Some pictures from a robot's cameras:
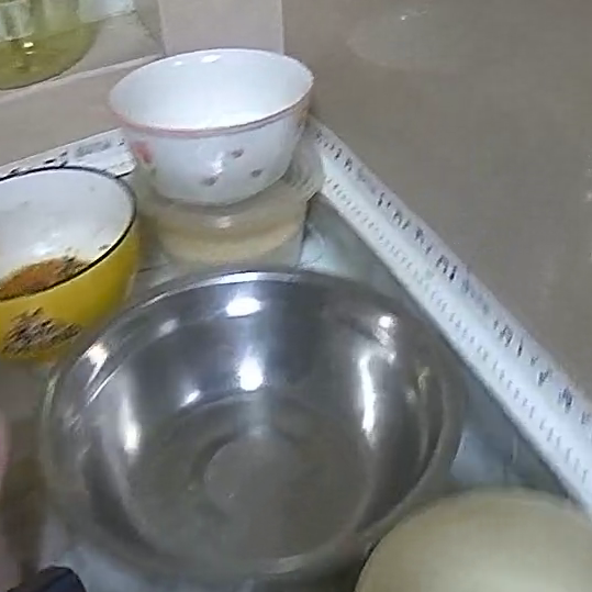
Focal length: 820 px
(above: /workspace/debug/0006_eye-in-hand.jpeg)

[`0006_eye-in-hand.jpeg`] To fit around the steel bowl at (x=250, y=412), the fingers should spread 18 centimetres.
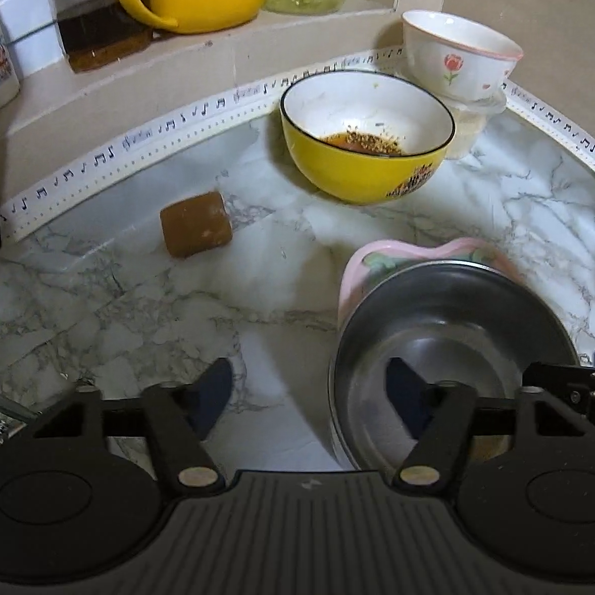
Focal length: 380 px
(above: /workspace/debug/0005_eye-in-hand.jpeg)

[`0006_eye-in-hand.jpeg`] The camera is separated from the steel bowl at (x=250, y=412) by 42 centimetres.
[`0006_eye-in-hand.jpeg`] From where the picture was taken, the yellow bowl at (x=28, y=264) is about 48 centimetres away.
